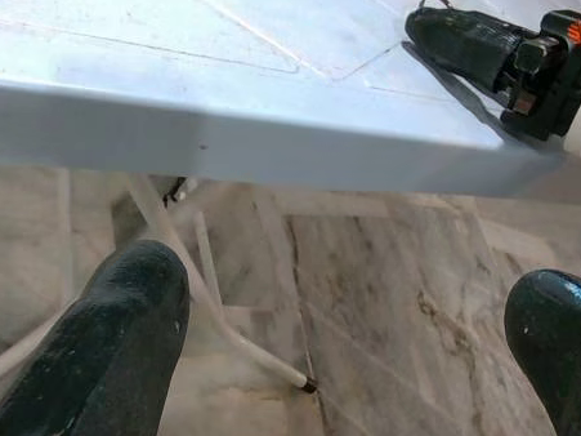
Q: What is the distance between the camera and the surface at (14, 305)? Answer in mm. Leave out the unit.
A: 858
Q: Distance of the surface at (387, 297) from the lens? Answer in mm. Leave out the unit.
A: 1140
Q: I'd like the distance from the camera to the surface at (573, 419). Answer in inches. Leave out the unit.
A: 3.0
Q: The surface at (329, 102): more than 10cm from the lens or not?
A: yes
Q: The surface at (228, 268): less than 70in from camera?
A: yes
